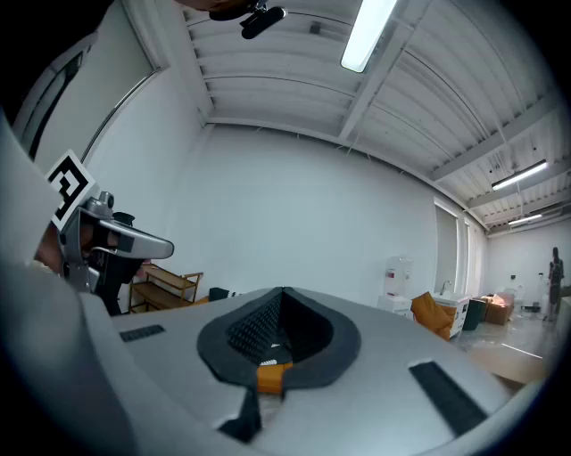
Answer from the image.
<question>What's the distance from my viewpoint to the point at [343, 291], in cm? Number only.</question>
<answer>131</answer>
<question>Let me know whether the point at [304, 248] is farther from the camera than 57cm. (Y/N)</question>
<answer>Y</answer>
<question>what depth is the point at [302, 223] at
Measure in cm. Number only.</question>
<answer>143</answer>
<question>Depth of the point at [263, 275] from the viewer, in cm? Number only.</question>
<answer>130</answer>
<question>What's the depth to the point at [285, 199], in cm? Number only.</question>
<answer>147</answer>
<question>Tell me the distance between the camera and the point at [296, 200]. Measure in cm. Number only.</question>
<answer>148</answer>
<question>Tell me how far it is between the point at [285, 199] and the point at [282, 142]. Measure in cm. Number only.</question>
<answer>83</answer>
